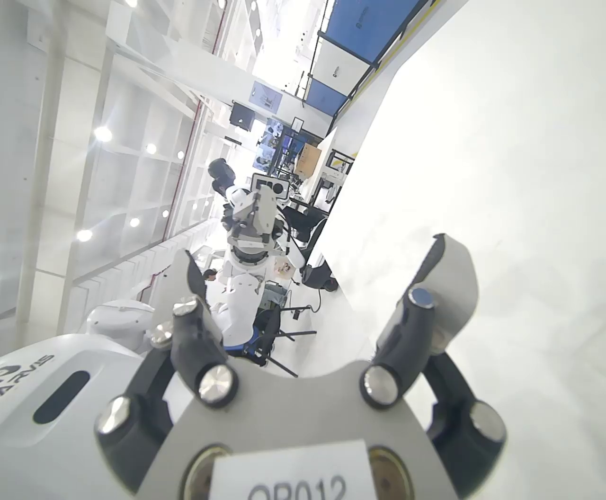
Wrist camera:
[request] Camera-to-surface at x=515, y=32 range, in feet? Just the number.
[reply] 0.8
[request] What is the depth value of the surface at x=272, y=209, in feet? Just the number.
[reply] 0.9
[request] depth of the surface at x=137, y=261
Measure in feet. Just the number.
[reply] 13.8
[request] depth of the surface at x=84, y=104
Measure in feet. Just the number.
[reply] 8.6
[request] Which is more close to camera, the surface at x=285, y=73 or the surface at x=319, y=83?
[reply] surface at x=319, y=83
[request] The surface at x=137, y=261 to the surface at x=272, y=209, how far, in feet? Just the number.
[reply] 17.1
